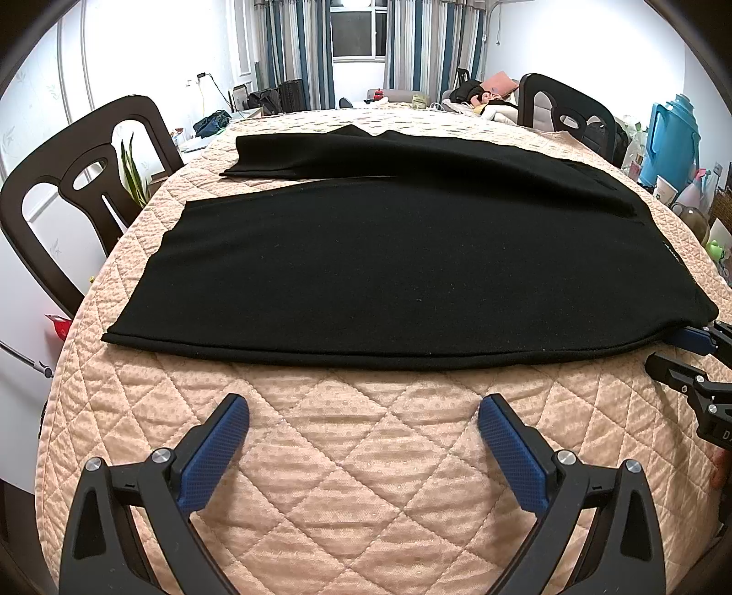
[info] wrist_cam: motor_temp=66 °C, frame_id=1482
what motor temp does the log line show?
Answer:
the log shows a motor temp of 66 °c.
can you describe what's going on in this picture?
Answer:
a piece of black fabric is spread out on a table with a quilted, peach-colored cover, with dark gripper jaws reaching in from the bottom and the right side. dark chairs stand on both sides of the table, and there's a window with striped curtains at the back of the room.
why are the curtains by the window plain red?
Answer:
they aren't plain red, they're striped in blue, grey and white tones.
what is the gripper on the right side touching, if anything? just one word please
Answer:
fabric
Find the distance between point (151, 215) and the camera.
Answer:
22.0 centimetres, roughly.
